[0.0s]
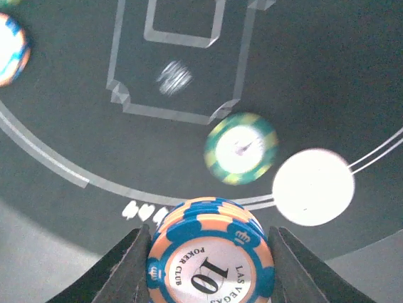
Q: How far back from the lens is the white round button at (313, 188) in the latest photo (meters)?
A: 0.176 m from the camera.
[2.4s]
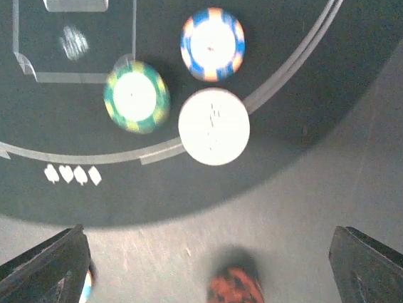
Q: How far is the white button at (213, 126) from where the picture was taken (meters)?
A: It's about 0.184 m away.
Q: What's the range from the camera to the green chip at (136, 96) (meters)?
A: The green chip at (136, 96) sits about 0.174 m away.
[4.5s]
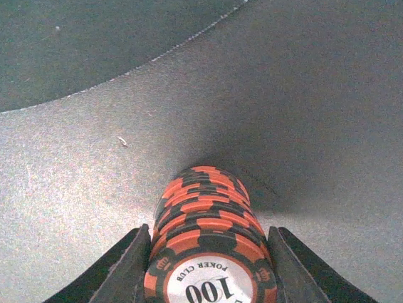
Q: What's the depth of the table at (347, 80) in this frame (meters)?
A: That's 0.108 m.
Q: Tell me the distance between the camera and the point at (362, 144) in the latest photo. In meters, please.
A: That's 0.115 m.
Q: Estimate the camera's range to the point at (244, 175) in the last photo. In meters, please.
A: 0.121 m or so.
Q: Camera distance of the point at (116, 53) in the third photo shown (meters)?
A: Its depth is about 0.108 m.
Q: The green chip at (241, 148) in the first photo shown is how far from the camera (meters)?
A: Looks like 0.165 m.
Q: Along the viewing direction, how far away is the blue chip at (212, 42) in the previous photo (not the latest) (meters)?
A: 0.171 m from the camera.
